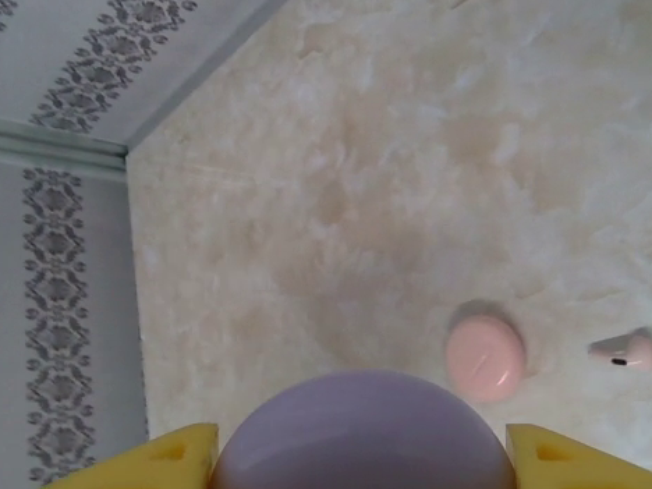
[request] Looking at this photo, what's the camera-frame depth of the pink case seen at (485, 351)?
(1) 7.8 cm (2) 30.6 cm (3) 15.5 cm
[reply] 2
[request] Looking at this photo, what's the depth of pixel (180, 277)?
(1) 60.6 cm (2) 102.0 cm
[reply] 1
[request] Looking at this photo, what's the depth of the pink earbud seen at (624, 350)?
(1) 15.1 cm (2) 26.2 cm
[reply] 2
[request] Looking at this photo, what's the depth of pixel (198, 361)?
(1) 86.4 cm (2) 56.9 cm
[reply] 2
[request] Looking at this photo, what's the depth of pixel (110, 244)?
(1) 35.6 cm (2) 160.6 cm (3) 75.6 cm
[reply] 3
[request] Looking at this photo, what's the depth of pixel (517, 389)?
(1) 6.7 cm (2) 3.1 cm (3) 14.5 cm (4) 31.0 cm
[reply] 4
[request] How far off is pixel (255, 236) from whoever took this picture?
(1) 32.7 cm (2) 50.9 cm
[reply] 2
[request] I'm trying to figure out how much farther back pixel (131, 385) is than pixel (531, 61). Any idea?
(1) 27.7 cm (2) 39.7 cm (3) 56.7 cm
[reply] 2
